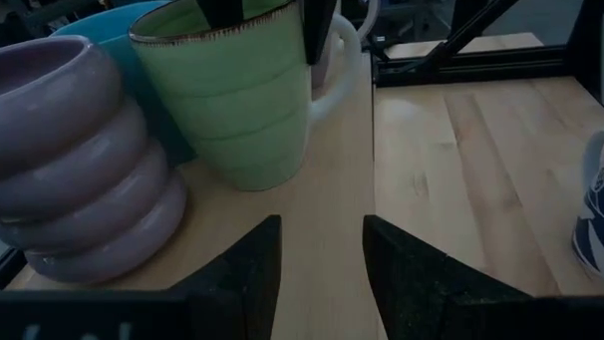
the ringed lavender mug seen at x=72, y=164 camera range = 0.124 m
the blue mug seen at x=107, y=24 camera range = 0.235 m
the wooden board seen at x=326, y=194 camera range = 0.193 m
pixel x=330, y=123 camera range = 0.250 m
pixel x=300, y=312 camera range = 0.142 m
